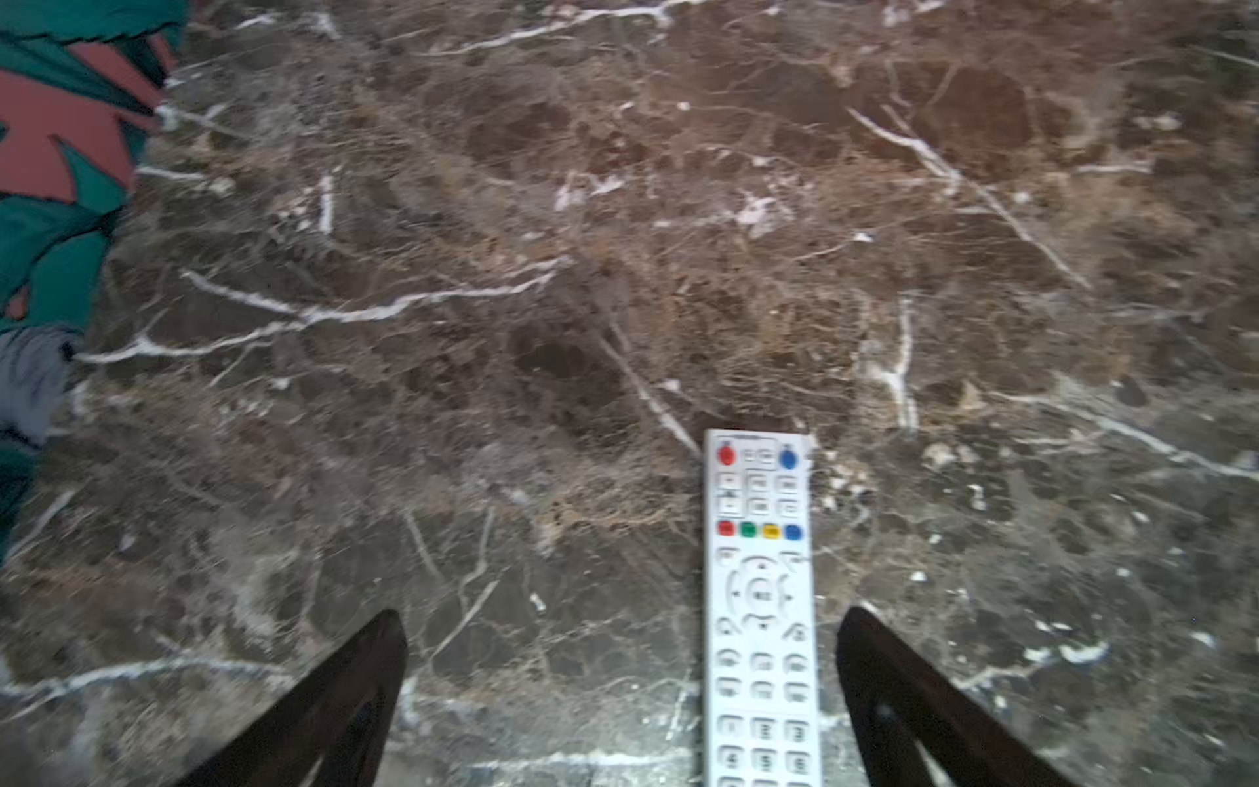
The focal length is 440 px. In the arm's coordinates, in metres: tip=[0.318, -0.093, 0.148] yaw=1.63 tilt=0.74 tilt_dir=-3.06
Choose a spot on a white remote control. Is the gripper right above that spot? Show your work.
White remote control: at (758, 553)
Where the gripper would land: (615, 563)
Gap right in the image ~ 0.068 m
Gap up in the image ~ 0.006 m
Image right, in the arm's axes = (cos(yaw), sin(yaw)) = (cos(1.63), sin(1.63)) = (-0.059, 0.998)
Image up, in the arm's axes = (-sin(yaw), cos(yaw)) = (-0.998, -0.059)
Move = gap right * image right + gap up * image up = 0.068 * (-0.059, 0.998) + 0.006 * (-0.998, -0.059) = (-0.010, 0.068) m
Target = tip + move = (0.318, -0.093) + (-0.010, 0.068) = (0.308, -0.025) m
Length of the move = sqrt((-0.010)**2 + 0.068**2) = 0.069 m
Lined up (within 0.02 m)? 0.069 >= 0.02, so no
